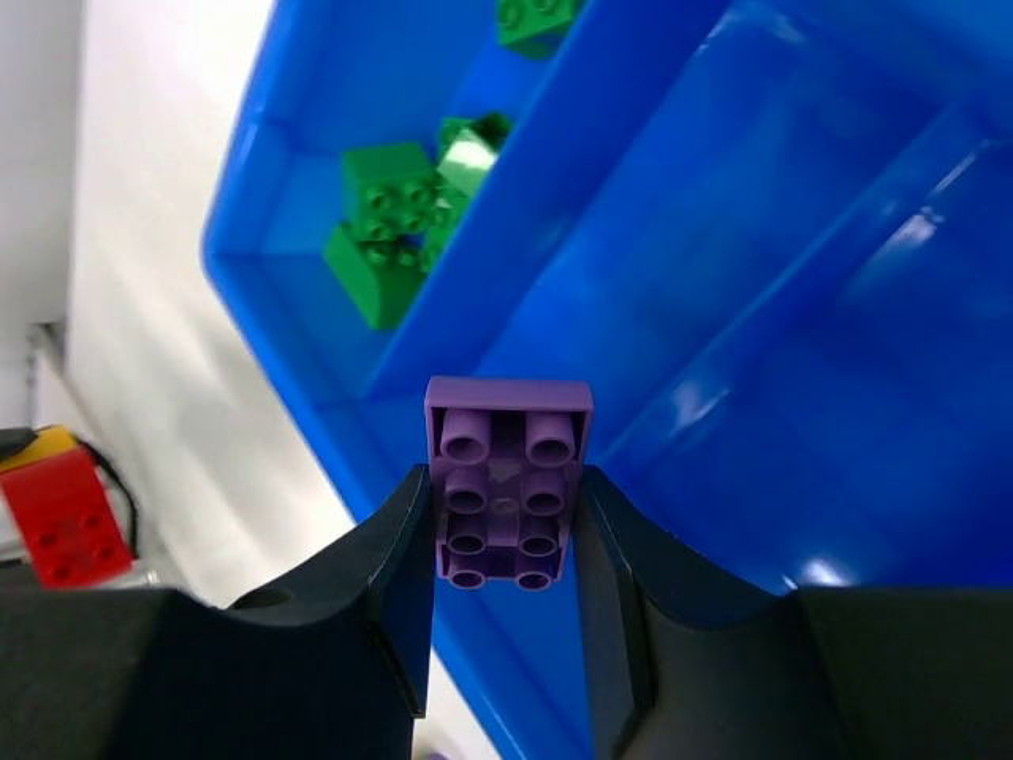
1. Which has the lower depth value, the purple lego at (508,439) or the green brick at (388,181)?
Pretty sure it's the purple lego.
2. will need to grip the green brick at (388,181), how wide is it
I'd put it at 4 centimeters.
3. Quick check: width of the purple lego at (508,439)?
I'd estimate 3 centimeters.
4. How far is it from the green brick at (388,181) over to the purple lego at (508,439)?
Looks like 16 centimeters.
